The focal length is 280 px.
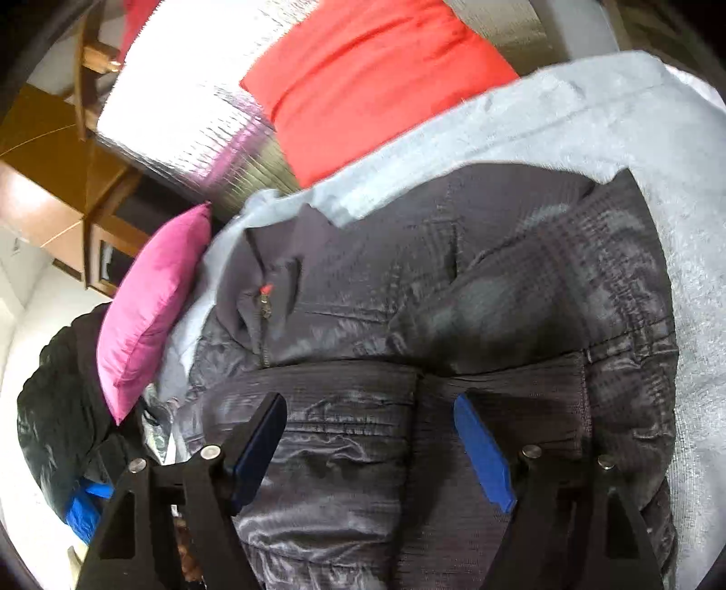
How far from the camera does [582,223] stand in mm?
84

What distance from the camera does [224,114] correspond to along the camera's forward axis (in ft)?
1.62

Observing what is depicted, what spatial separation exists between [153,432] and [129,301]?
357mm

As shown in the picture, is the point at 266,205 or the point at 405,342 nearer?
the point at 405,342

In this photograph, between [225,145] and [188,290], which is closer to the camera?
[188,290]

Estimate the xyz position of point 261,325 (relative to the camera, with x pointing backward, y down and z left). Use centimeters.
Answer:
(-26.3, 0.8, 10.4)

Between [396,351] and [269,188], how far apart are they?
0.76 m

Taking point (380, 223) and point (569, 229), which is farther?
point (380, 223)

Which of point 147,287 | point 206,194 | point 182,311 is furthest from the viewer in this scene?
point 206,194

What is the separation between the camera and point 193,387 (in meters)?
0.36

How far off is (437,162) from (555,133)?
11.2cm

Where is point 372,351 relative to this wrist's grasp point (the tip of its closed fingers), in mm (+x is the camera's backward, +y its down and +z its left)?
(-25, -17, -2)

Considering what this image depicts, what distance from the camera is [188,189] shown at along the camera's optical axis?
662 mm

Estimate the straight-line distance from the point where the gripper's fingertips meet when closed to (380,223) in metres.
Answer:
0.12

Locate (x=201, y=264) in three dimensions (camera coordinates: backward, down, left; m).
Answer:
(-0.398, -0.086, 0.271)

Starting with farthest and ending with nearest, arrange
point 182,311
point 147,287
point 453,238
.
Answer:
point 182,311 → point 147,287 → point 453,238

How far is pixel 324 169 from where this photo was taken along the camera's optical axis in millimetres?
414

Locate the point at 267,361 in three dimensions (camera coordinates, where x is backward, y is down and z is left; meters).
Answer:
(-0.235, 0.039, 0.088)

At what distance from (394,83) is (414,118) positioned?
0.08m

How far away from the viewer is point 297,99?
40.2 cm

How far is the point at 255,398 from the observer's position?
0.606 ft

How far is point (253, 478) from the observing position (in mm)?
74

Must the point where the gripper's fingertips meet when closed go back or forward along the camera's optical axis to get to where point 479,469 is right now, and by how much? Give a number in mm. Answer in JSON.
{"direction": "back", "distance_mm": 50}

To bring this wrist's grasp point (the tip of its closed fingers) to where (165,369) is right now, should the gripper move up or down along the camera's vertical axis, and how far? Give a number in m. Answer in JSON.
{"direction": "down", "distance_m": 0.073}

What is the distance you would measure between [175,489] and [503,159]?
0.26m

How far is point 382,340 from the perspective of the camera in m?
0.15

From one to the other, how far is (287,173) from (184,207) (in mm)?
367
